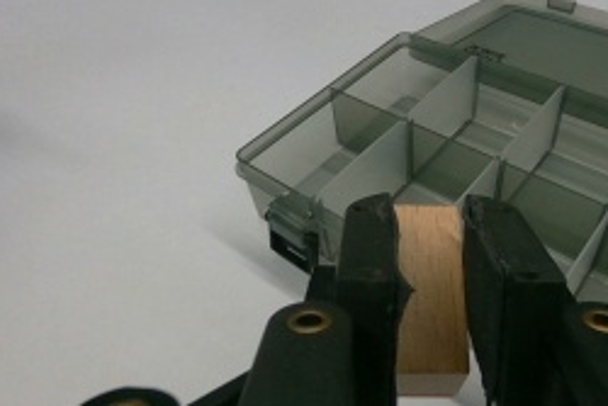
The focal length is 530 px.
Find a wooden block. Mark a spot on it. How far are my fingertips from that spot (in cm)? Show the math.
Where the fingertips would meet: pixel (424, 246), depth ≈ 11.2 cm
Wooden block: pixel (431, 280), depth ≈ 9.4 cm
Ahead = object depth - fingertip depth = 9.4 - 11.2 = -1.8 cm
Right of the fingertips ≈ 0.0 cm
Down from the fingertips ≈ 0.5 cm
Total distance = sqrt(ahead^2 + right^2 + down^2) = sqrt((-1.8)^2 + 0.0^2 + 0.5^2) = 1.9 cm
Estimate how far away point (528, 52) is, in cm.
34.1
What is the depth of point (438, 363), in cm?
8.7
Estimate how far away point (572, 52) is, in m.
0.341
